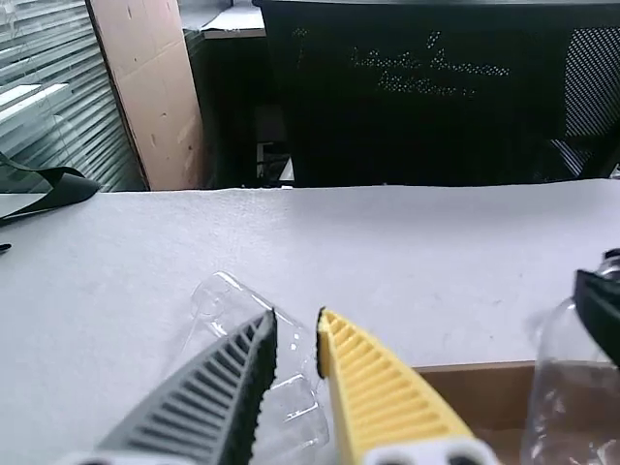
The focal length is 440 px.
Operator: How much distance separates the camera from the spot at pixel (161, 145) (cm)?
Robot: around 97.4cm
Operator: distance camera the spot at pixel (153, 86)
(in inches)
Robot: around 37.3in
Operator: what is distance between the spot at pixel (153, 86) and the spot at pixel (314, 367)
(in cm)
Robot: around 85.0cm
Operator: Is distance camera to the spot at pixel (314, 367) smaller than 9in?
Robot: no
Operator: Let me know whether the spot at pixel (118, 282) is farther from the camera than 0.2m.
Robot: yes
